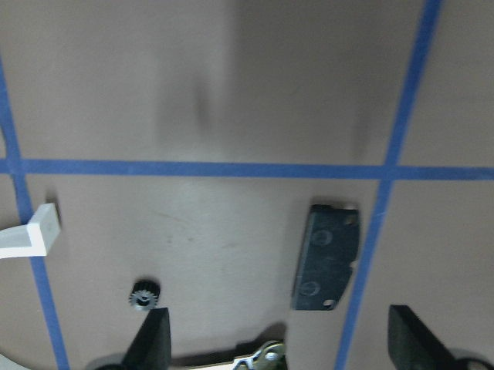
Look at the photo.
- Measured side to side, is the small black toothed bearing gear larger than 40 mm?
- nope
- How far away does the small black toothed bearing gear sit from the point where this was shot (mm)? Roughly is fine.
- 262 mm
